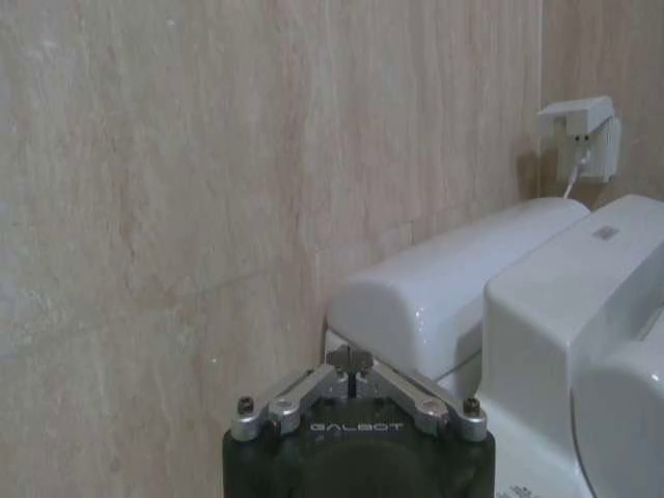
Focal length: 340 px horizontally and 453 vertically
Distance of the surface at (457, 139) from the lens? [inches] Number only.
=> 23.8
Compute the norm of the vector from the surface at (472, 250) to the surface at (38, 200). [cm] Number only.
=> 40.0
